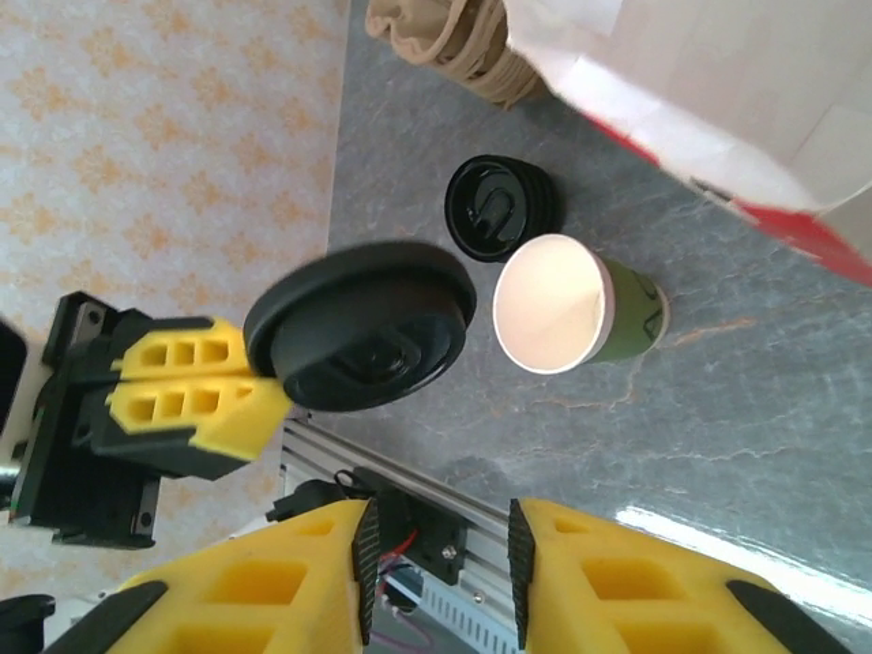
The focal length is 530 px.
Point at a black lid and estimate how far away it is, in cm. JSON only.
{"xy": [500, 198], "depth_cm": 45.4}
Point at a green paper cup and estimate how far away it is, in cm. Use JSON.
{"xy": [570, 307], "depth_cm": 41.2}
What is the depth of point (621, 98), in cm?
14.8
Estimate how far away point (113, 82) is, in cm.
65.2
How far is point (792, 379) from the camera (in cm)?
32.7
